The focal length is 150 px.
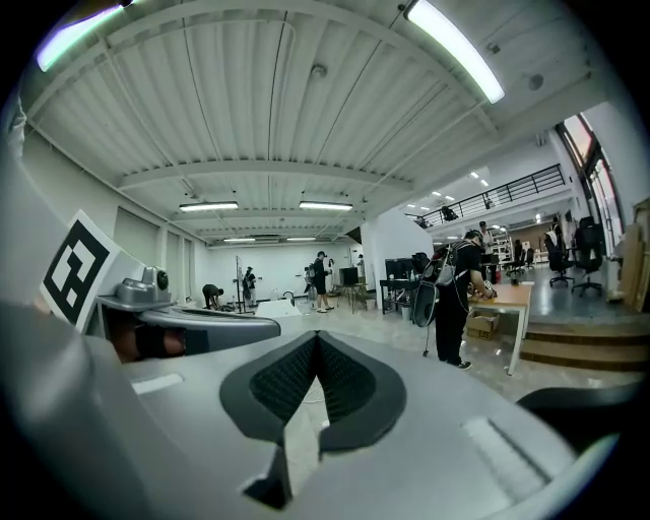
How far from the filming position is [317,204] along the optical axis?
3097 millimetres

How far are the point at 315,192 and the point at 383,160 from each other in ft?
5.037

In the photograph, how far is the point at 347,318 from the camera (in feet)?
11.583

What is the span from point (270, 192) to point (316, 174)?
1231 millimetres

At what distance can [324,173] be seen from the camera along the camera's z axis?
2281 mm

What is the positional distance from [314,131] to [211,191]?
2.308 meters

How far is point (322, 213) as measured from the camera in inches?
163.19

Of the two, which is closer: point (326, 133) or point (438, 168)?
point (326, 133)

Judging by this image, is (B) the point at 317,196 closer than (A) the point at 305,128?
No

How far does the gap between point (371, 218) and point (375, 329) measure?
3.065m

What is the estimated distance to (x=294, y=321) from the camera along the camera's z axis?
2.358 metres

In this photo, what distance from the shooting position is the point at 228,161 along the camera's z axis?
184.1cm

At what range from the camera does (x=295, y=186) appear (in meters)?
2.891

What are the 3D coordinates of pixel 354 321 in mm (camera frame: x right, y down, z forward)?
(752, 1463, 3271)

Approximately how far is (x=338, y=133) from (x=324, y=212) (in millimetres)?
2526

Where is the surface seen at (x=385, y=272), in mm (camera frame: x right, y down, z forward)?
(1865, 472, 4285)

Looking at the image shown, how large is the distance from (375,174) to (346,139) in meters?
1.071

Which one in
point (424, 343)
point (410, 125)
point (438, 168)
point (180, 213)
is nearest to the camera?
point (410, 125)

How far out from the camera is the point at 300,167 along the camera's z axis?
2169 mm

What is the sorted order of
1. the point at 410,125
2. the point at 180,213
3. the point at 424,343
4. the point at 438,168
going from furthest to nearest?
the point at 180,213, the point at 438,168, the point at 424,343, the point at 410,125

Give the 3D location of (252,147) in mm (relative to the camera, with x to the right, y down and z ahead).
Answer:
(-933, -1471, 1721)

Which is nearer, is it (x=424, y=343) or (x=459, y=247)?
(x=459, y=247)

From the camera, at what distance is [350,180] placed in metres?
2.476
